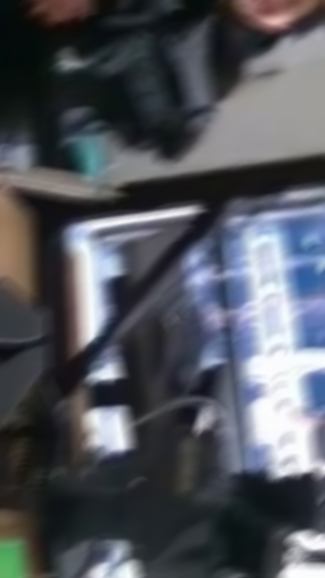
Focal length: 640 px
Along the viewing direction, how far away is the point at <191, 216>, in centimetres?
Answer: 75.1cm.
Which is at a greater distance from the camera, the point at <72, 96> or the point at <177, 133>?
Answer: The point at <177, 133>.
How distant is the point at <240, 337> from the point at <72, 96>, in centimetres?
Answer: 254.2cm.
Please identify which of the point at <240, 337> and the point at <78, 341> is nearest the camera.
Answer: The point at <78, 341>.
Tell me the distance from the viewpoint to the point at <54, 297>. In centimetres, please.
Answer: 77.0cm.
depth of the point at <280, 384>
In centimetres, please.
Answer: 323.1cm.
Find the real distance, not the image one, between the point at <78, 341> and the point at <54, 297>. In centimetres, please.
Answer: 6.8cm.
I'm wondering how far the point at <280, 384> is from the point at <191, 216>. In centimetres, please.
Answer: 260.1cm.
